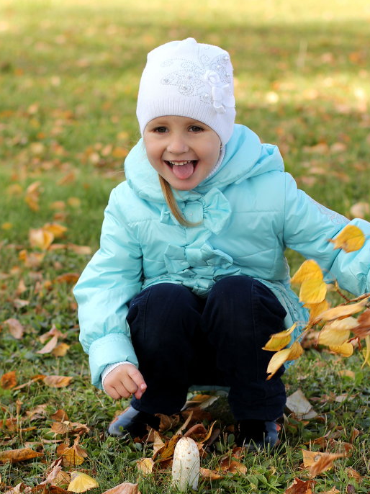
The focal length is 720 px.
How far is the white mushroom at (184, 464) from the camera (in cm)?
205.3
